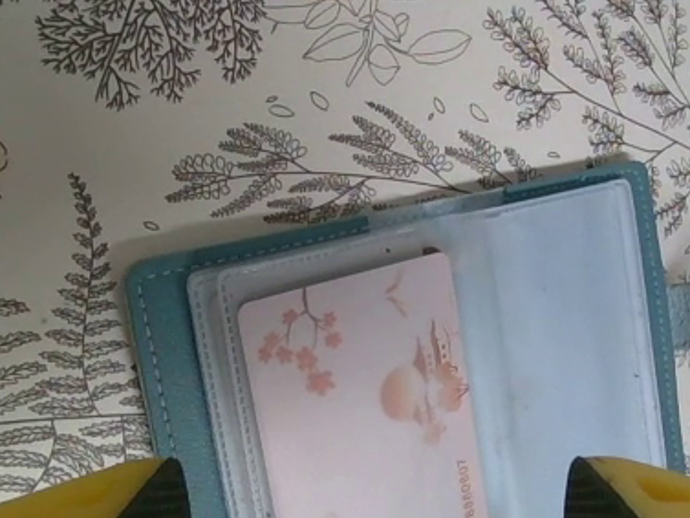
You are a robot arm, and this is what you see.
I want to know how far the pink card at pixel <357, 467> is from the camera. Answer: 15.9 cm
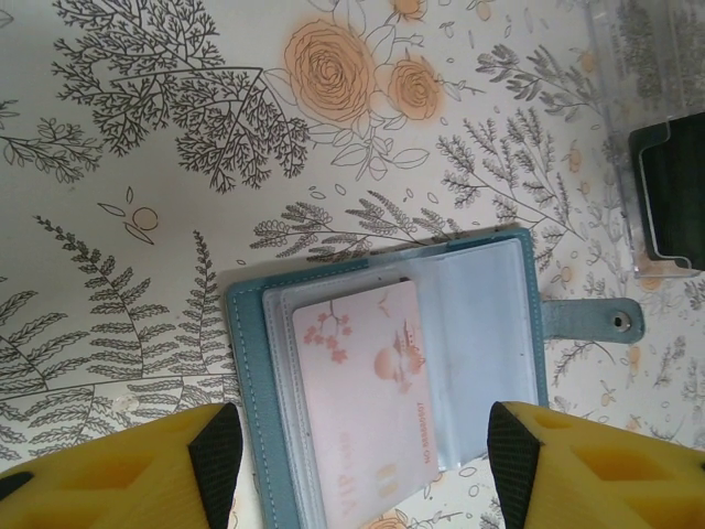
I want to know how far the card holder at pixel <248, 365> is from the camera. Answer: 14.6 cm
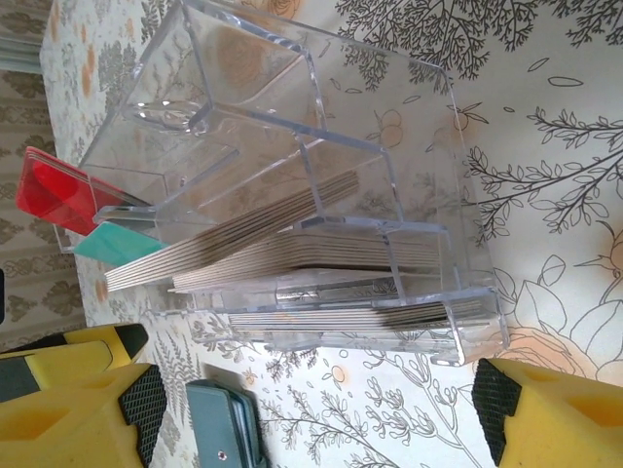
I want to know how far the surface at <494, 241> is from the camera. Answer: 13.1 cm
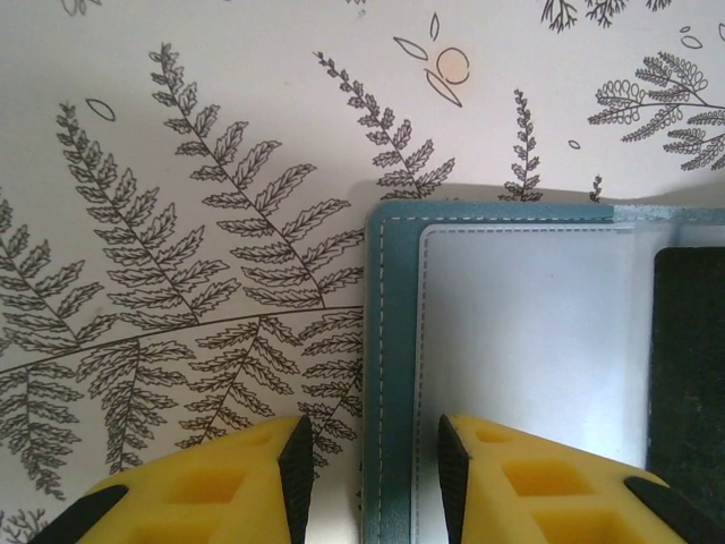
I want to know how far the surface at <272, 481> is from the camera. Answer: 6.5 cm
